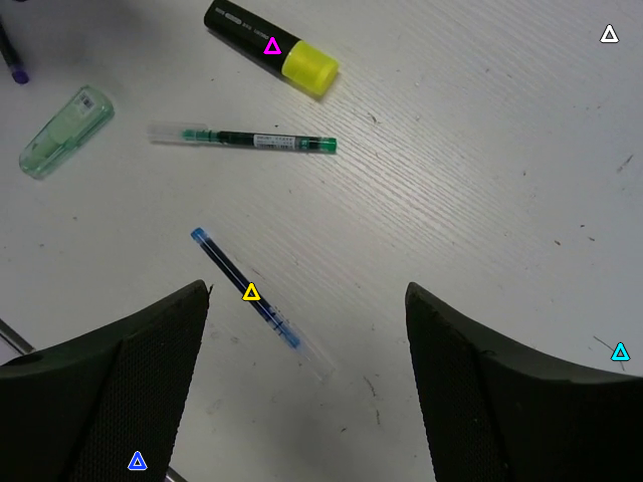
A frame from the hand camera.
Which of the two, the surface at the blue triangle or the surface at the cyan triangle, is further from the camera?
The surface at the cyan triangle.
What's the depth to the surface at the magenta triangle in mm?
274 mm.
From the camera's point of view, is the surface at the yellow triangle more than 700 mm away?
No.
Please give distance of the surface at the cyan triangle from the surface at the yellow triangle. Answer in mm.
253 mm.
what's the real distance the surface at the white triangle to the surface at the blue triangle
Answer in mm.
353 mm.
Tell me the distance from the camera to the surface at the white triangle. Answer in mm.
264 mm.
